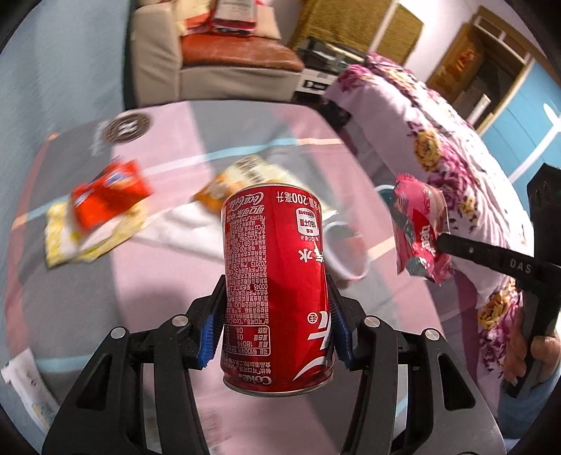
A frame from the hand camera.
Verify: width of the red Coke can > 1.2 inches? Answer in JSON. Answer: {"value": true}
Could you tell me how far apart the orange-white pack seen at (119, 187) and the red Coke can seen at (277, 345) really are in inches? Answer in JSON. Answer: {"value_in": 7.3}
Find the depth of the orange-white pack seen at (119, 187). Answer in inches. Answer in JSON. Answer: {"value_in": 6.2}
